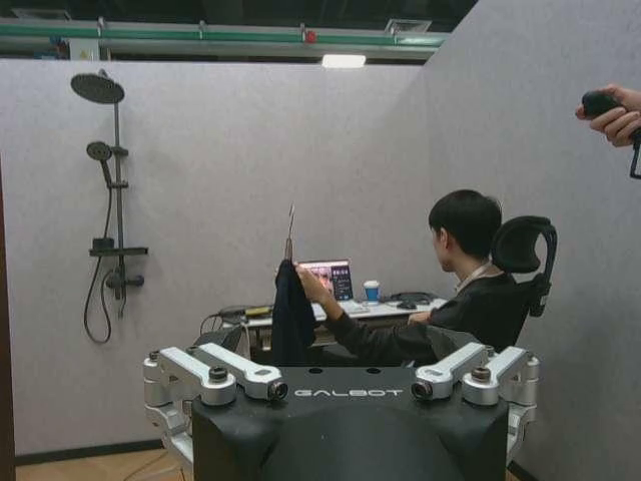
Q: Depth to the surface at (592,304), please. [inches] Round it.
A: 50
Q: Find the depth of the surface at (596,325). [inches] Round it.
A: 50
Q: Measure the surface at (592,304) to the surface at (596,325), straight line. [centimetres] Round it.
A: 7
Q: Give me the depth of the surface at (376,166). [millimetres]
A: 2363
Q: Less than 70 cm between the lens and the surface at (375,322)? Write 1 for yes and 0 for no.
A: 0
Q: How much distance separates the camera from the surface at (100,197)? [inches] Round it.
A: 84
